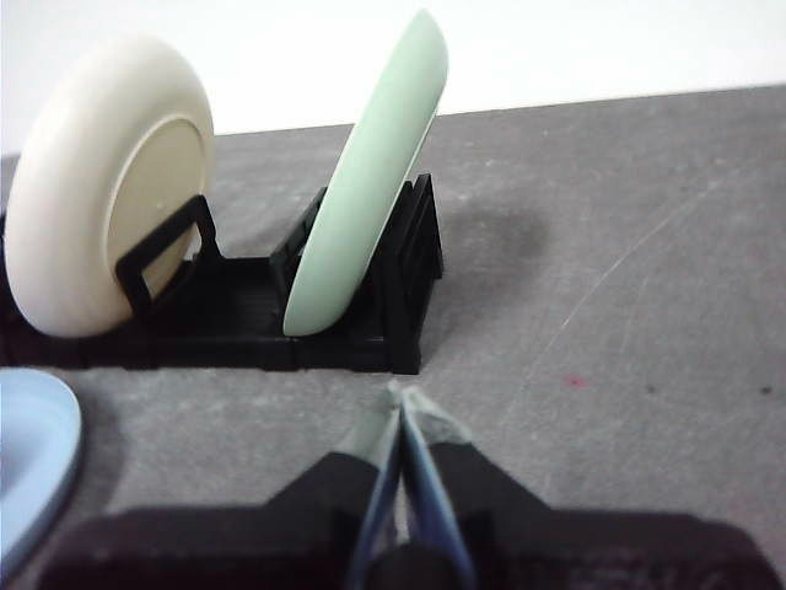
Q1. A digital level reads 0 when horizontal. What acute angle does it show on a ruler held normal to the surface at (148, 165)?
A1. 28 degrees.

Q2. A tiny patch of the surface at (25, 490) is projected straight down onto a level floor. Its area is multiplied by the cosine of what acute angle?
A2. 7 degrees.

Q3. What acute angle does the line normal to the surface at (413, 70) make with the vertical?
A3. 64 degrees.

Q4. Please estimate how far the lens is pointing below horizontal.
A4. 33 degrees.

